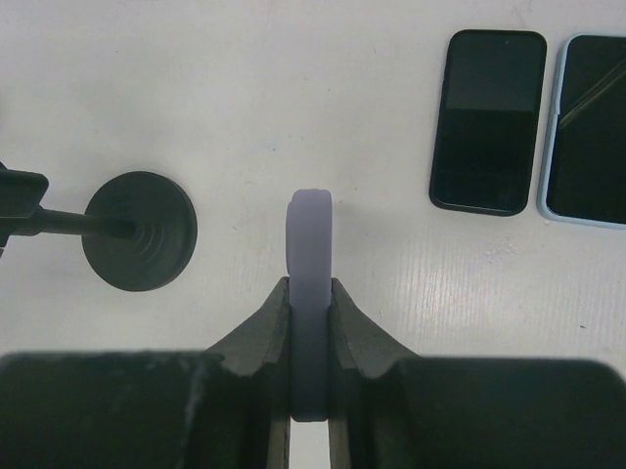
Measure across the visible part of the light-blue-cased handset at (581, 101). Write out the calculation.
Actual size: about 15.0 cm
Edges: (581, 34), (581, 223)
Apparent size = 223 - 34 = 189 px
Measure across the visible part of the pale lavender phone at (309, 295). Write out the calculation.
Actual size: about 7.0 cm
Edges: (309, 190), (309, 421)
Apparent size = 421 - 190 = 231 px
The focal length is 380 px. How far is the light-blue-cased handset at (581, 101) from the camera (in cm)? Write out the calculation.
Depth = focal length * actual size / apparent size = 380 * 15.0 / 189 = 30.2 cm
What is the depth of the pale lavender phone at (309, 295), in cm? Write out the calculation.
Depth = focal length * actual size / apparent size = 380 * 7.0 / 231 = 11.5 cm
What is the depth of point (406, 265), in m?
0.32
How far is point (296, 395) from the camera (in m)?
0.11
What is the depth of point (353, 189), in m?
0.33
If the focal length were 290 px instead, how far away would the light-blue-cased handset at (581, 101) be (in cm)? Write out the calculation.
Depth = focal length * actual size / apparent size = 290 * 15.0 / 189 = 23.0 cm
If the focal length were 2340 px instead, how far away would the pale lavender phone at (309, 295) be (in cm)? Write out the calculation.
Depth = focal length * actual size / apparent size = 2340 * 7.0 / 231 = 70.9 cm
